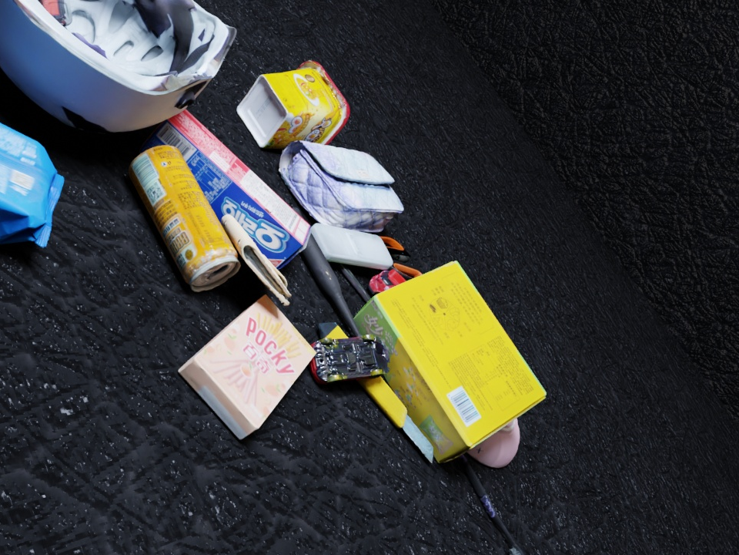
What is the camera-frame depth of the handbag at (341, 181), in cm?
103.1
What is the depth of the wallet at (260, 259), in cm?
74.5
